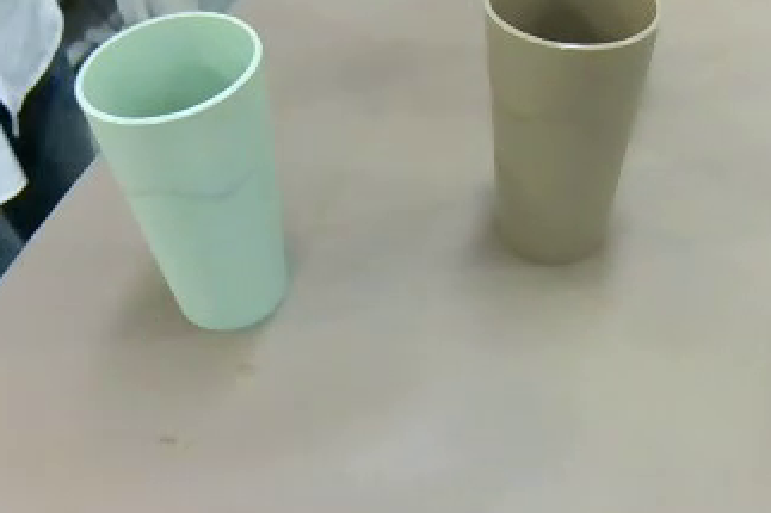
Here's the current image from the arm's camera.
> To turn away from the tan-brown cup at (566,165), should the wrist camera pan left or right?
left
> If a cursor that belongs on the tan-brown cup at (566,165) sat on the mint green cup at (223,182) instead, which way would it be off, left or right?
left
